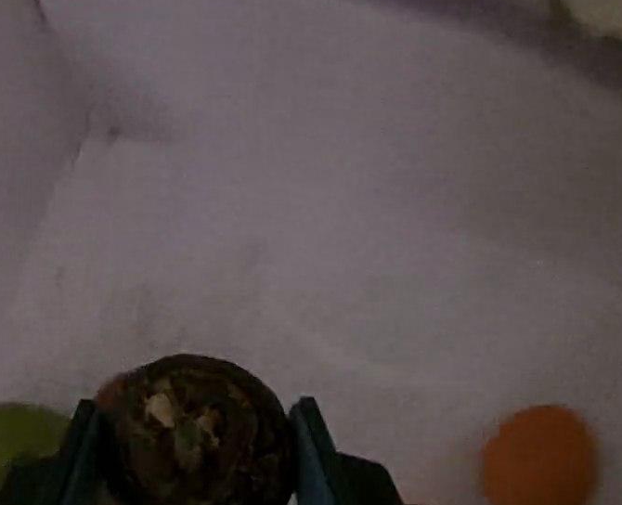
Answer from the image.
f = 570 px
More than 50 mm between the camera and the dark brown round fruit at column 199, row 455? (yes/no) yes
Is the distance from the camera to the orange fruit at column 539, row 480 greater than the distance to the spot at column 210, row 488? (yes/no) yes
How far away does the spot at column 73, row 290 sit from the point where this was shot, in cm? 23.0 cm
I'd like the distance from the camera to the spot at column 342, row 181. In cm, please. 24.5 cm
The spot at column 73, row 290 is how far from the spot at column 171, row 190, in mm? 62 mm
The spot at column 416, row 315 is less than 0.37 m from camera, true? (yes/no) yes
